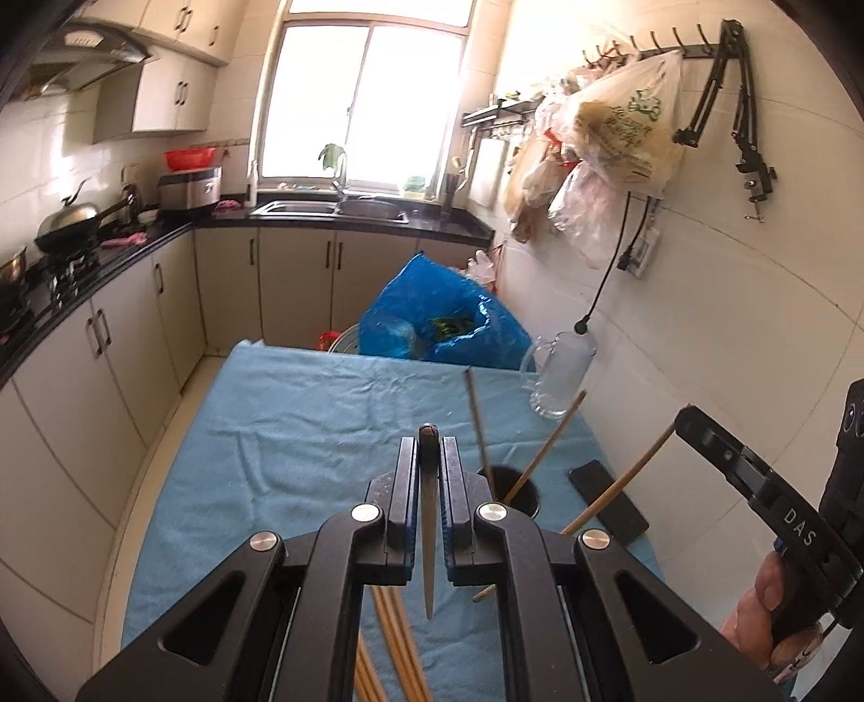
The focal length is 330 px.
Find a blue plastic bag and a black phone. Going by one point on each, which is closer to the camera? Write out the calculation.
Blue plastic bag: at (430, 303), depth ≈ 90.6 cm
Black phone: at (622, 520), depth ≈ 41.2 cm
Depths: 41.2 < 90.6
Answer: black phone
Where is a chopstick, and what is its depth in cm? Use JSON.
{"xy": [577, 400], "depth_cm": 34.3}
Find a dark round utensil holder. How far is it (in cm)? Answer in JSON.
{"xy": [526, 500], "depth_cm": 34.2}
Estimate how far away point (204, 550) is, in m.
0.271
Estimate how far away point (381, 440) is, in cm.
48.7
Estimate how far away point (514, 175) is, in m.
1.083
